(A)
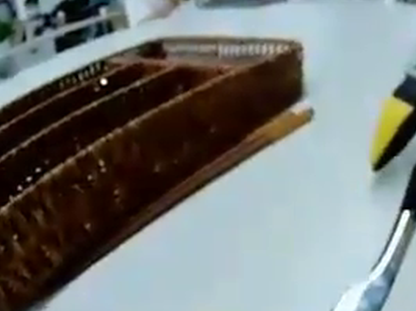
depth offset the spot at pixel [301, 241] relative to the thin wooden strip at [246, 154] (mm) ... -79
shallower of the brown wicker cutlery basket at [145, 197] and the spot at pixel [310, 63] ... brown wicker cutlery basket at [145, 197]
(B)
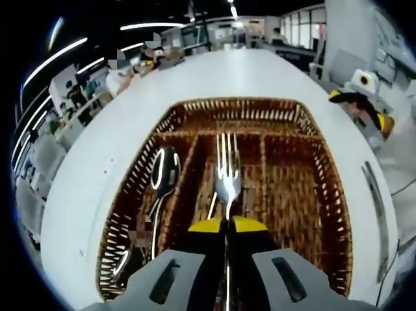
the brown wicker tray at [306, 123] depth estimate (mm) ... 188
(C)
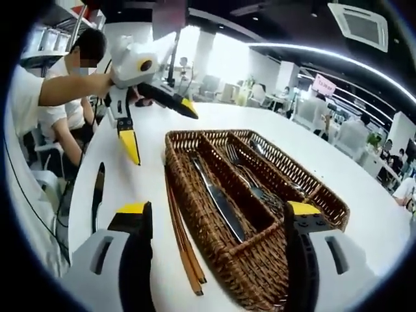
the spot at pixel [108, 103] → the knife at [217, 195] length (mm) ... 241
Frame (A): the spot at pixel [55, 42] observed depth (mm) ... 2510
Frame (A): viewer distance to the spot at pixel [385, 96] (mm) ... 300
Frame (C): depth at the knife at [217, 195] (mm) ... 222
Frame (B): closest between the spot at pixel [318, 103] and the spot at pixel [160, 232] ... spot at pixel [160, 232]
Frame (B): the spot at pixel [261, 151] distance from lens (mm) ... 148
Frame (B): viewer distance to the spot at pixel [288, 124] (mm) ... 233
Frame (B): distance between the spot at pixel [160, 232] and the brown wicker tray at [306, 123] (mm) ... 262
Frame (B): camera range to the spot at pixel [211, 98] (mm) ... 234
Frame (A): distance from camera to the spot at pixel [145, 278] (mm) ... 155
